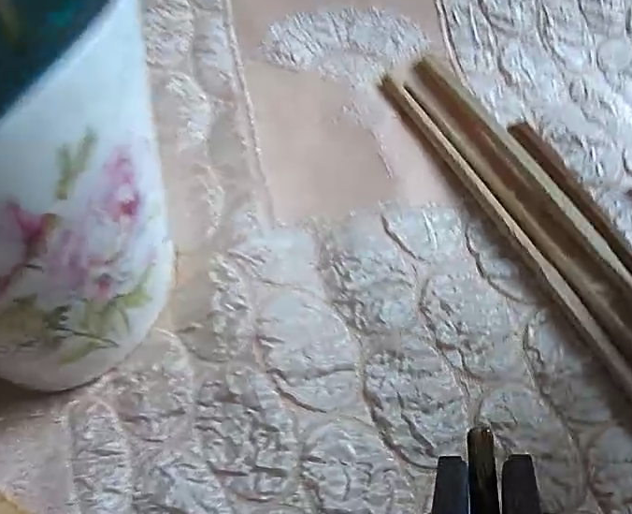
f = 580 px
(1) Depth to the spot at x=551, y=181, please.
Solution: About 0.212 m
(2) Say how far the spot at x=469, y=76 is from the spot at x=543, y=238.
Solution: About 0.094 m
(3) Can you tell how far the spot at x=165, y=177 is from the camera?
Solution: About 0.231 m
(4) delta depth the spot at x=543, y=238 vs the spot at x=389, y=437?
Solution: About 0.033 m
